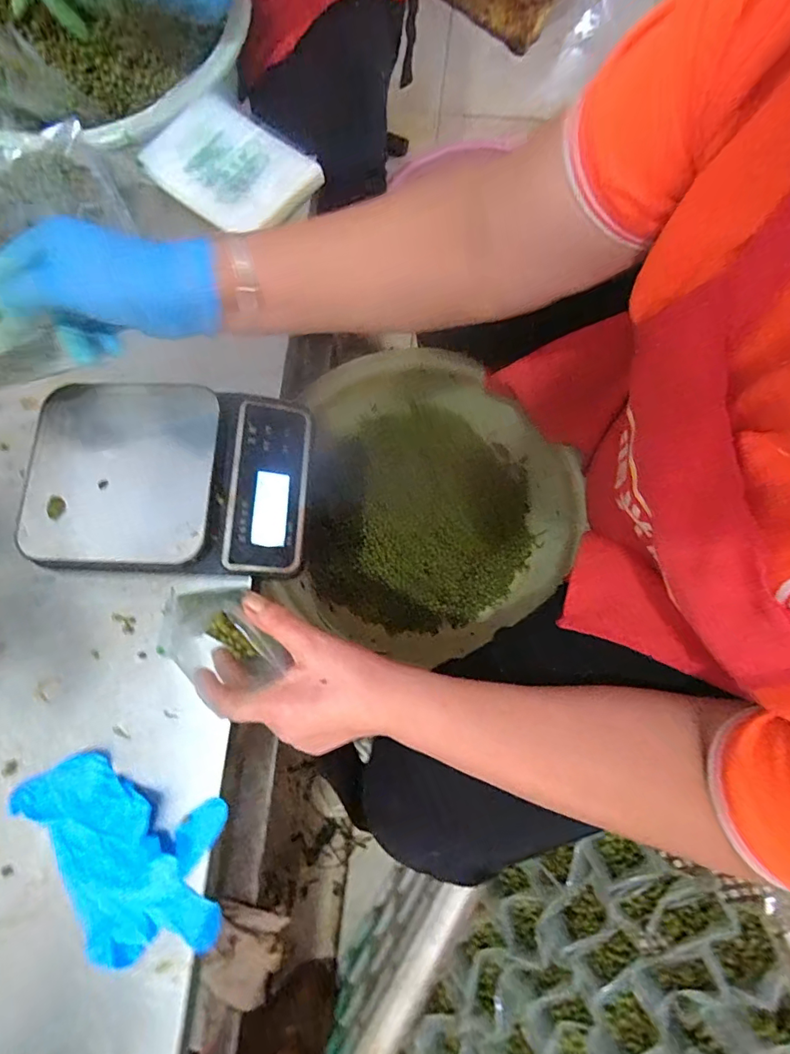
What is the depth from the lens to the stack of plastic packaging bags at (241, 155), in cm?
48.1
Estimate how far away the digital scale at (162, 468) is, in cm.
39.6
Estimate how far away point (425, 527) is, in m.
0.526
